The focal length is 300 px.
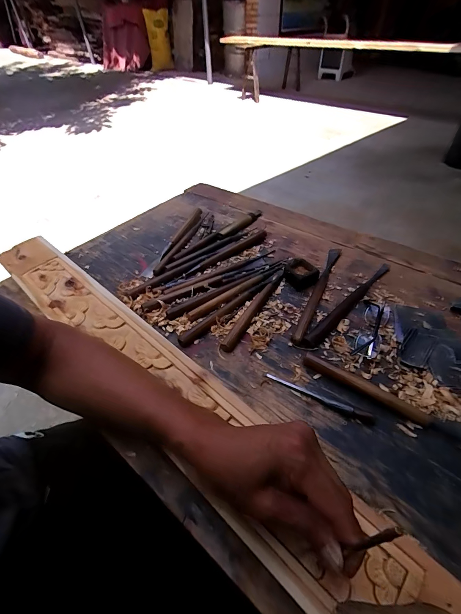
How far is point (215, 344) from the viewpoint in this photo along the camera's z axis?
1.485 ft

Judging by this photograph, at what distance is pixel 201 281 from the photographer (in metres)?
0.541

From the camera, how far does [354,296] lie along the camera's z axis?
51.3cm

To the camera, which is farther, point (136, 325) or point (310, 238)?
point (310, 238)

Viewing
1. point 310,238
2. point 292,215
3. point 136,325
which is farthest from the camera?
point 292,215

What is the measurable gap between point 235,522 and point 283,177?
218.5 cm

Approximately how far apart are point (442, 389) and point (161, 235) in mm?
601

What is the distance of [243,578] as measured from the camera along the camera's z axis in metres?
0.265

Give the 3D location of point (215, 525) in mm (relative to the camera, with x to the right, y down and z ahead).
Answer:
(-15, 215, 293)

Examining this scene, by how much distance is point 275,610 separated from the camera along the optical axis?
0.249 meters

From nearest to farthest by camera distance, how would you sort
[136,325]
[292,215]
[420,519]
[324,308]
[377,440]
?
[420,519], [377,440], [136,325], [324,308], [292,215]

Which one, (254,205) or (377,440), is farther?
(254,205)

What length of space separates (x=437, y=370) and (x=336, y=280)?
0.215m

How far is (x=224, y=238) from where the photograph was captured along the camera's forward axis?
65.4 centimetres

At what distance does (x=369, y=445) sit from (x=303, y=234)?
0.444m

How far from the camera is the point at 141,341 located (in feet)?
1.405

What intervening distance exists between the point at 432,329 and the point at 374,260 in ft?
0.608

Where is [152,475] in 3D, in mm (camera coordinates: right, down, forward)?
(-86, 187, 330)

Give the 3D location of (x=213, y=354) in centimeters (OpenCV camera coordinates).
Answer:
(-2.5, 6.9, 44.0)

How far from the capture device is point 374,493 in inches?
12.02

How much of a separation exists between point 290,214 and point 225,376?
18.64 inches

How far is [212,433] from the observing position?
0.876ft
